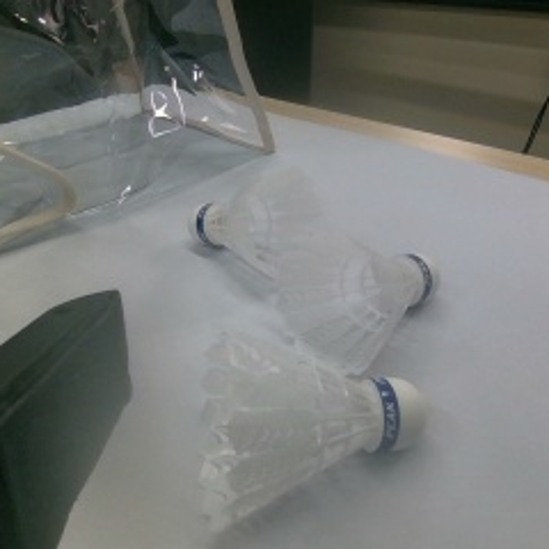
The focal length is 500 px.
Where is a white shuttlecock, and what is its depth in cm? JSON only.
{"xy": [296, 417], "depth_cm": 14.6}
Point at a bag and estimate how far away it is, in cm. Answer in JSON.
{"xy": [40, 108], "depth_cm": 29.3}
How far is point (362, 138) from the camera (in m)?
0.466
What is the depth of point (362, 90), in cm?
168.6
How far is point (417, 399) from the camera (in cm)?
17.6
